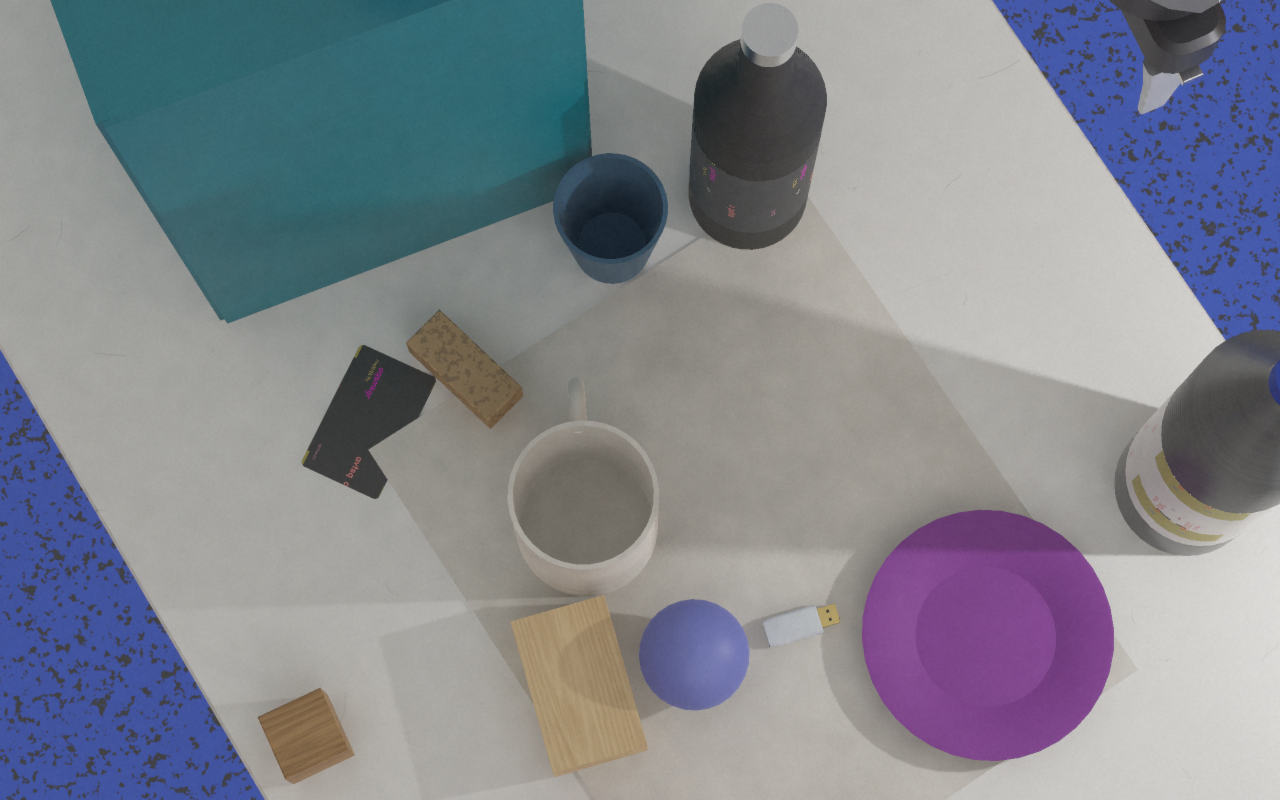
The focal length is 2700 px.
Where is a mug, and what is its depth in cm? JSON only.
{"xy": [584, 504], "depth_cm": 167.5}
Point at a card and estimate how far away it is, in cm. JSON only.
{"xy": [366, 419], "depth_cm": 169.1}
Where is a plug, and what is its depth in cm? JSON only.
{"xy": [799, 624], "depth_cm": 165.6}
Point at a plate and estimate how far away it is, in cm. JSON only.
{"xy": [988, 635], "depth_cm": 165.8}
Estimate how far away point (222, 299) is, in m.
1.653
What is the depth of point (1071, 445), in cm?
168.9
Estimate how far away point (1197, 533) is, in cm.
159.6
